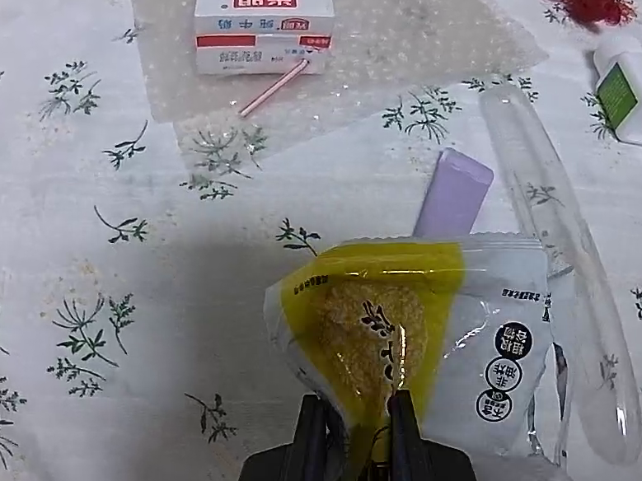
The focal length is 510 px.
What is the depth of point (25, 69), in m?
0.226
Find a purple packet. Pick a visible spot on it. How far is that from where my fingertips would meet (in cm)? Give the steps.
Where the fingertips would meet: at (352, 425), depth: about 13.1 cm
Purple packet: at (454, 192), depth: about 23.0 cm
Ahead = object depth - fingertip depth = 23.0 - 13.1 = 9.9 cm
Right of the fingertips: about 4.7 cm
Down from the fingertips: about -8.2 cm
Straight-line distance = sqrt(ahead^2 + right^2 + down^2) = sqrt(9.9^2 + 4.7^2 + (-8.2)^2) = 13.7 cm
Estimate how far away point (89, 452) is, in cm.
17.1
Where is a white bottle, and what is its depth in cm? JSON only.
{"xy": [634, 93], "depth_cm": 24.9}
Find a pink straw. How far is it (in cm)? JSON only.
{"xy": [274, 89], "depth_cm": 23.3}
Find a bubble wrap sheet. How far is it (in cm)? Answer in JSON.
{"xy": [424, 16], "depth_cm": 28.2}
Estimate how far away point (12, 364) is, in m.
0.176
